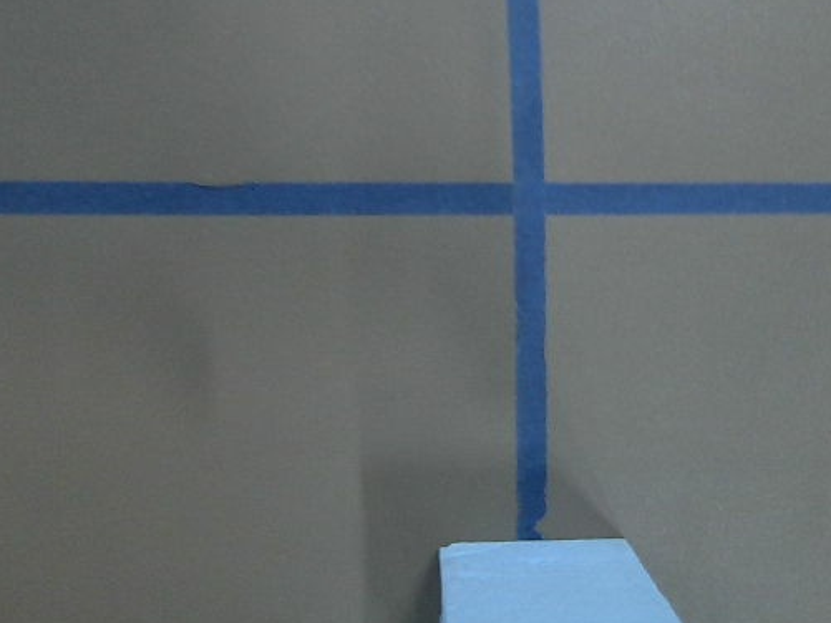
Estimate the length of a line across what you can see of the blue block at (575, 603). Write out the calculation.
Real span ≈ 5.7 cm
Endpoints: (443, 603), (669, 603)
Apparent span = 669 − 443 = 226 px
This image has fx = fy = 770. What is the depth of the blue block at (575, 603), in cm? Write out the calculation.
Distance from the camera = focal length × real span / apparent span = 770 × 5.7 / 226 = 19.4 cm
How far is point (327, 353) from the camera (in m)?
0.24
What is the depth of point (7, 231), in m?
0.23
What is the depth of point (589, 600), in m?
0.20
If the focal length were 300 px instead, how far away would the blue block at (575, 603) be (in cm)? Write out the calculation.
Distance from the camera = focal length × real span / apparent span = 300 × 5.7 / 226 = 7.6 cm
